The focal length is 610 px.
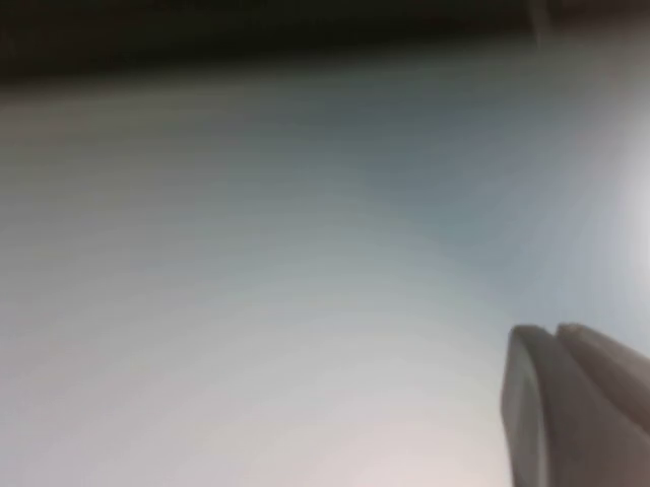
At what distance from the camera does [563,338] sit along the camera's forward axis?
10.2 cm
